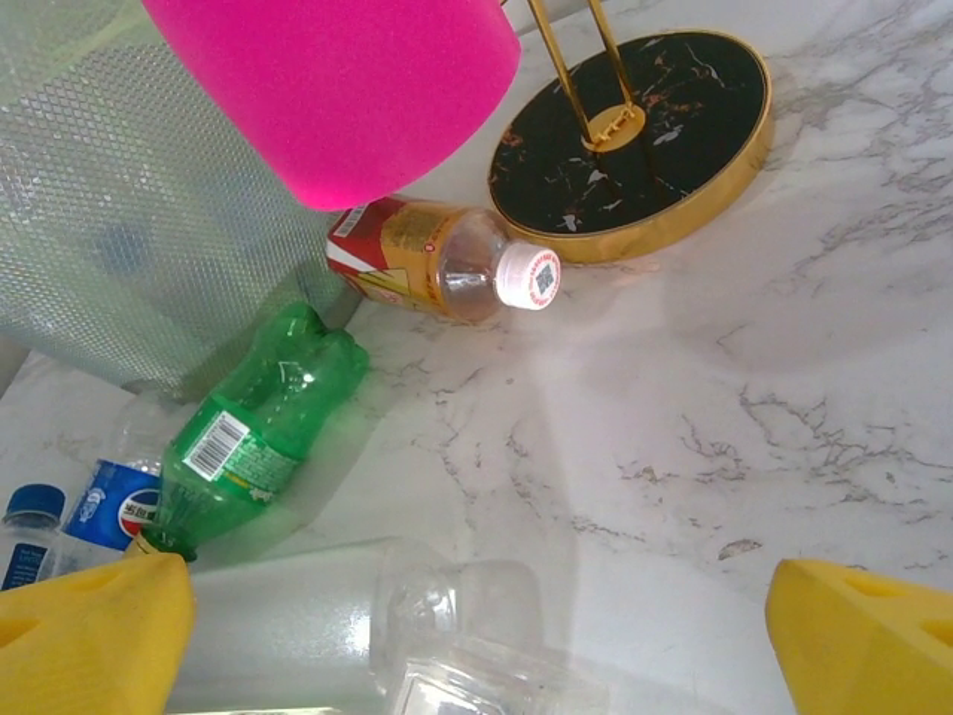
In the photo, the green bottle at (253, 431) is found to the left of the gripper.
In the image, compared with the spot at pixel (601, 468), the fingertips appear lower.
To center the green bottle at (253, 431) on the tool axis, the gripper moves 4.4 in left and 3.2 in down.
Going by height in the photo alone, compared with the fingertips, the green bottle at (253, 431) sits higher.
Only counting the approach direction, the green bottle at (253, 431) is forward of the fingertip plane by 7.0 in.
